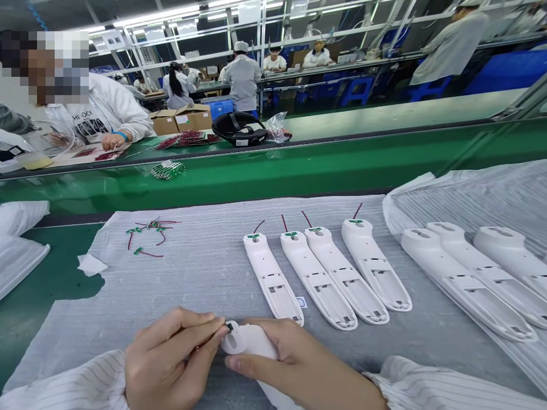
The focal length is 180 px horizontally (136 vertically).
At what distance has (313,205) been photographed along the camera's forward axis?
37.7 centimetres

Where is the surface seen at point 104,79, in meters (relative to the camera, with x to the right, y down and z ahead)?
(-0.658, -0.681, 0.540)

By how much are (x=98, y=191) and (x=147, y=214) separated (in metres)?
0.629

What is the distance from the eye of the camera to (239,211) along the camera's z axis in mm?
346

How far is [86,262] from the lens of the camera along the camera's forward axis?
21.6cm

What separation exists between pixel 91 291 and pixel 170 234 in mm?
157

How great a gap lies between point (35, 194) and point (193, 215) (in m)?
1.028

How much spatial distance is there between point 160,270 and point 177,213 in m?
0.146

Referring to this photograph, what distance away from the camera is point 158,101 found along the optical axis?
2.789m

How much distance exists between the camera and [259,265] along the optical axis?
26.1 cm

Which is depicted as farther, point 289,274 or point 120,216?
point 120,216

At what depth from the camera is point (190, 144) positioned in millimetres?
627

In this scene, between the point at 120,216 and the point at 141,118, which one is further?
the point at 141,118

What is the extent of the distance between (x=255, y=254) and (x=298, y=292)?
0.253 ft

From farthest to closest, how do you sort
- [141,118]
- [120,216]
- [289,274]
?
[141,118], [120,216], [289,274]

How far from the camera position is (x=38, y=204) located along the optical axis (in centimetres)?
25.9

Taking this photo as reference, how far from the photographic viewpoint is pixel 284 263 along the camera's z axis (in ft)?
0.925

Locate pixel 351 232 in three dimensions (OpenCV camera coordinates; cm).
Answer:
(10.8, 5.4, 32.0)

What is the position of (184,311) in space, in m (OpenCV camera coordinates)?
(-0.070, 0.116, 0.133)

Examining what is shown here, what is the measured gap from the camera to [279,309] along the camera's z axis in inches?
9.14

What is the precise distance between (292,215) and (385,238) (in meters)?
0.135

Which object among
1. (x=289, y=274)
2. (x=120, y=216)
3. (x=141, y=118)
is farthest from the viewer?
(x=141, y=118)
